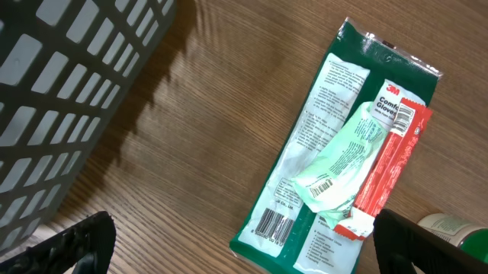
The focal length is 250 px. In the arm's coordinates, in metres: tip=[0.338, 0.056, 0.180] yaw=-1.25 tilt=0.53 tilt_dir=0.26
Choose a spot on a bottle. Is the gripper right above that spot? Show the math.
Bottle: at (467, 235)
Where the gripper would land: (238, 179)
Gap right in the picture: about 0.218 m
Gap up in the picture: about -0.046 m
Picture right, in the arm's axes = (cos(yaw), sin(yaw)) = (cos(-1.25), sin(-1.25)) = (0.315, -0.949)
Picture up, in the arm's axes = (-sin(yaw), cos(yaw)) = (0.949, 0.315)
Move = gap right * picture right + gap up * picture up = 0.218 * (0.315, -0.949) + (-0.046) * (0.949, 0.315) = (0.025, -0.221) m
Goal = tip + move = (0.338, 0.056) + (0.025, -0.221) = (0.363, -0.165) m
Length of the move = sqrt(0.025^2 + (-0.221)^2) = 0.222 m
Lined up (within 0.02 m)? 0.222 >= 0.02, so no
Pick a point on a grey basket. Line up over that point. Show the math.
Grey basket: at (78, 44)
Where the gripper would land: (238, 179)
Gap right in the picture: about -0.113 m
Gap up in the picture: about 0.102 m
Picture right, in the arm's axes = (cos(yaw), sin(yaw)) = (cos(-1.25), sin(-1.25)) = (0.315, -0.949)
Picture up, in the arm's axes = (-sin(yaw), cos(yaw)) = (0.949, 0.315)
Move = gap right * picture right + gap up * picture up = -0.113 * (0.315, -0.949) + 0.102 * (0.949, 0.315) = (0.061, 0.139) m
Goal = tip + move = (0.338, 0.056) + (0.061, 0.139) = (0.399, 0.195) m
Length of the move = sqrt(0.061^2 + 0.139^2) = 0.152 m
Lined up before moving (within 0.02 m)? 0.152 >= 0.02, so no
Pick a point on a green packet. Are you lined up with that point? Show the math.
Green packet: at (285, 240)
Where the gripper would land: (238, 179)
Gap right in the picture: about 0.052 m
Gap up in the picture: about -0.065 m
Picture right, in the arm's axes = (cos(yaw), sin(yaw)) = (cos(-1.25), sin(-1.25)) = (0.315, -0.949)
Picture up, in the arm's axes = (-sin(yaw), cos(yaw)) = (0.949, 0.315)
Move = gap right * picture right + gap up * picture up = 0.052 * (0.315, -0.949) + (-0.065) * (0.949, 0.315) = (-0.045, -0.070) m
Goal = tip + move = (0.338, 0.056) + (-0.045, -0.070) = (0.293, -0.014) m
Length of the move = sqrt((-0.045)^2 + (-0.070)^2) = 0.083 m
Lined up (within 0.02 m)? 0.083 >= 0.02, so no
